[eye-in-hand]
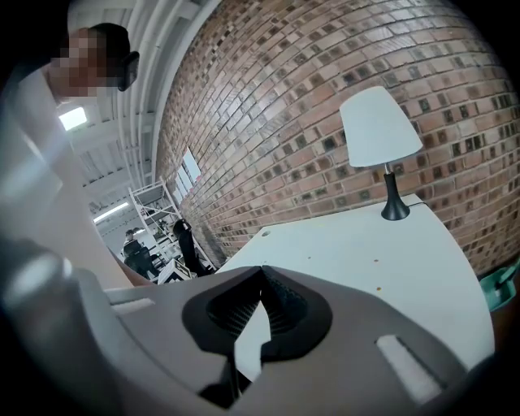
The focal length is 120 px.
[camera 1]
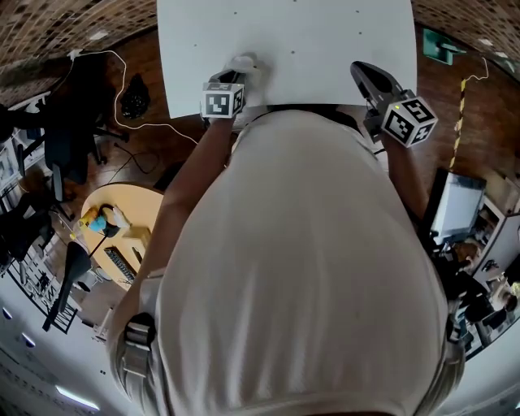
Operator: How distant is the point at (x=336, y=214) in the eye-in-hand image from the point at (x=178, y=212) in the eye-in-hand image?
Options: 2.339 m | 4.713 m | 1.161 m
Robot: 2.339 m
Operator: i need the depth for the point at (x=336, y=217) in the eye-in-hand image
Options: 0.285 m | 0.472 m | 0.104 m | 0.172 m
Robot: 0.472 m
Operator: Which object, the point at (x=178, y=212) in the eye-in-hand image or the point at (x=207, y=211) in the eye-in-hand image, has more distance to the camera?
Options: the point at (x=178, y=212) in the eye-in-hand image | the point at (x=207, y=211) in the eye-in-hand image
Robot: the point at (x=178, y=212) in the eye-in-hand image
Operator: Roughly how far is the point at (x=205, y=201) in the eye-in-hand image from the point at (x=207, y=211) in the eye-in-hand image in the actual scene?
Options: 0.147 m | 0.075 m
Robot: 0.147 m
